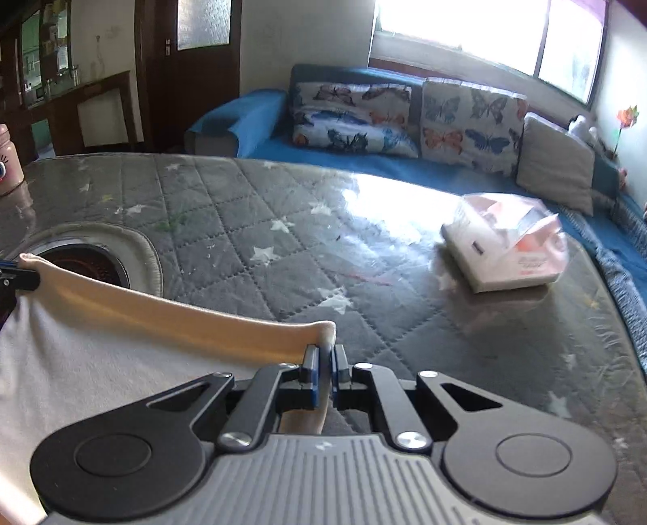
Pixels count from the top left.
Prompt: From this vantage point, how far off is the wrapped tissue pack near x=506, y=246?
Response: About 0.212 m

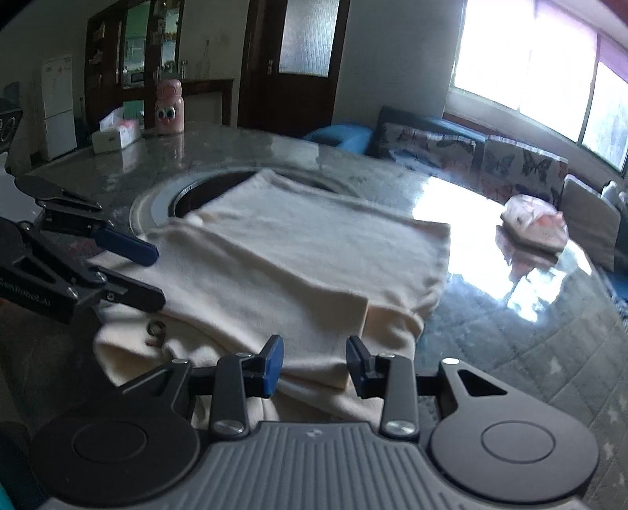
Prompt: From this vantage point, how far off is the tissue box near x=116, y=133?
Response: About 0.506 m

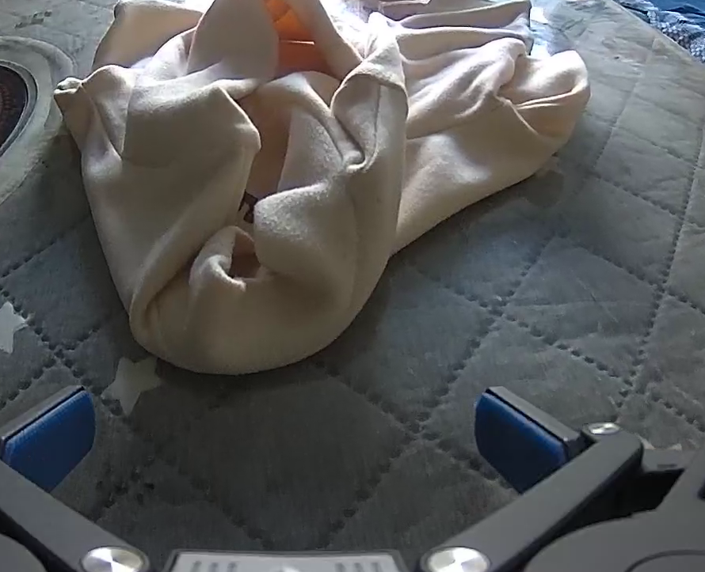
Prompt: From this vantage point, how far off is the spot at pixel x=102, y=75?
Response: About 0.249 m

